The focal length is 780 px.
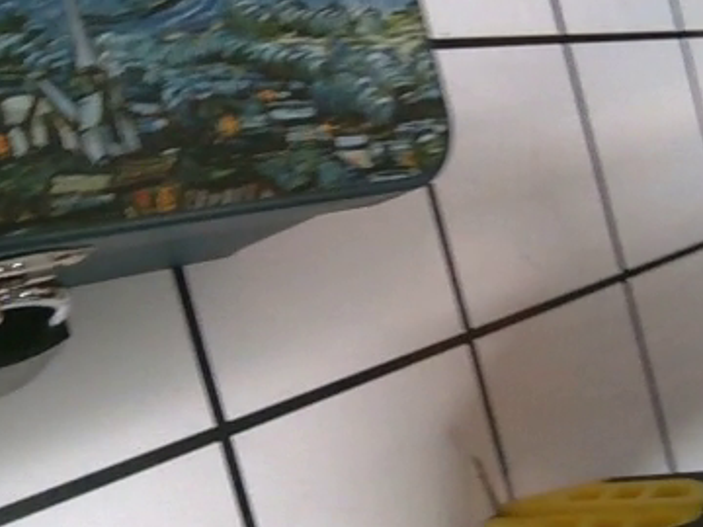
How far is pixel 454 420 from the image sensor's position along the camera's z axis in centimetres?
25.2

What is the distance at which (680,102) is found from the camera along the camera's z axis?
38.4 cm

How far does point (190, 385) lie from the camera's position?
194mm

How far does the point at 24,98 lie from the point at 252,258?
115 mm

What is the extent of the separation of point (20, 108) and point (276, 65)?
45 millimetres

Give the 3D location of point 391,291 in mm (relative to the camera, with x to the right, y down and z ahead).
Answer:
(12, 9, 245)

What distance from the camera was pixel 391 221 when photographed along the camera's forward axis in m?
0.25

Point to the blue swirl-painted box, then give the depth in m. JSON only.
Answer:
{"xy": [43, 32], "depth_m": 0.106}

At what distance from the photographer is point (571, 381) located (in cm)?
29.4

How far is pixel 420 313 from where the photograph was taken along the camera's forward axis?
251mm

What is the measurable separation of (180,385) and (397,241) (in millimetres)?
90

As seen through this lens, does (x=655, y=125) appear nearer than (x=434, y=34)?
No

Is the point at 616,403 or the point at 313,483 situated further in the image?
the point at 616,403

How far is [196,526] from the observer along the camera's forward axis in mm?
188

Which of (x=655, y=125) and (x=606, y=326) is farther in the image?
(x=655, y=125)

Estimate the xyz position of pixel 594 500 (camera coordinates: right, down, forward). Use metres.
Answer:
(0.070, 0.068, 0.222)

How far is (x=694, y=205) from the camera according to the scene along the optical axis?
0.38m

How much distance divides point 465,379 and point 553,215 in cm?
8.3
